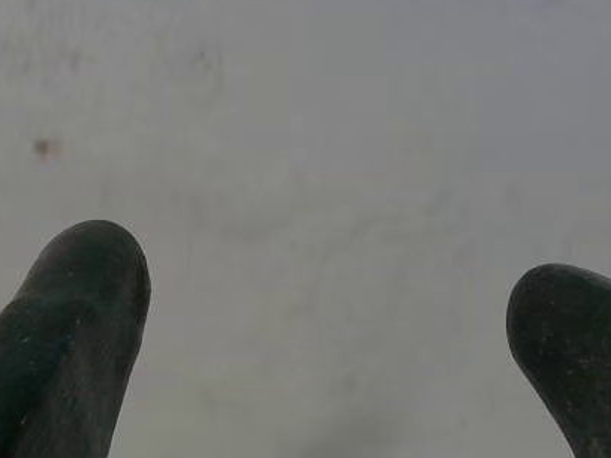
Would you say the spot at pixel (x=598, y=123) sits under 0.51 m away from the camera? True or false? True
closest to cam between the spot at pixel (x=286, y=367) and the spot at pixel (x=502, y=163)? Reply in plain English. Of the spot at pixel (x=286, y=367) and the spot at pixel (x=502, y=163), the lower depth value goes to the spot at pixel (x=502, y=163).
Report the depth value at the spot at pixel (x=372, y=297). Reply in plain English. Judging by eye, the spot at pixel (x=372, y=297) is 0.372 m from the camera.
Which one is closer to the lens, the spot at pixel (x=183, y=162) or the spot at pixel (x=402, y=5), in this image? Reply in plain English. In the depth comparison of the spot at pixel (x=183, y=162) and the spot at pixel (x=402, y=5), the closer one is the spot at pixel (x=402, y=5).
